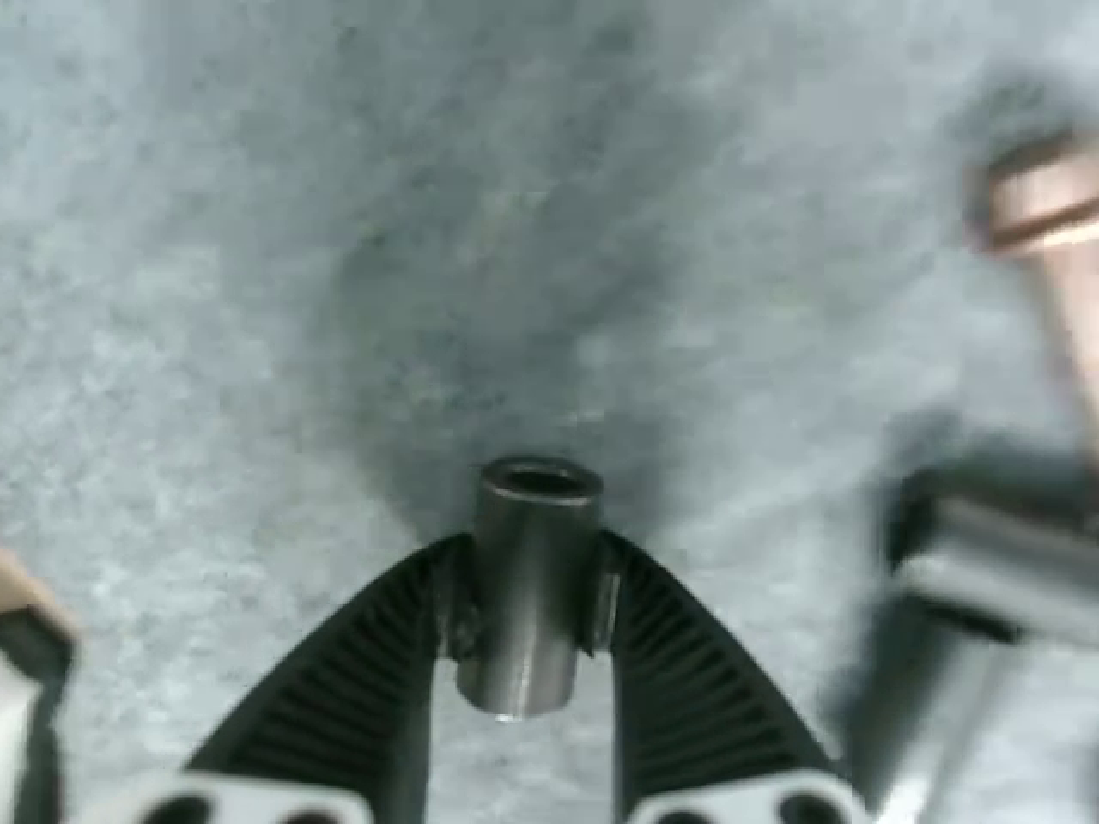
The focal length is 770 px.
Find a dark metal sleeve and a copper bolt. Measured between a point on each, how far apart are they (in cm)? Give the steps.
Dark metal sleeve: pixel (536, 527), depth ≈ 10.7 cm
Copper bolt: pixel (1043, 189), depth ≈ 9.4 cm
Offset in the image plane ≈ 7.6 cm
Depth offset = 10.7 − 9.4 = 1.3 cm
Straight-line distance = √(offset in the image plane² + depth offset²) = √(7.6² + 1.3²) = 7.7 cm
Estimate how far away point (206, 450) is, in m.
0.123
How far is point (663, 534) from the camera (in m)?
0.122
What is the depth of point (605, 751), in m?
0.133
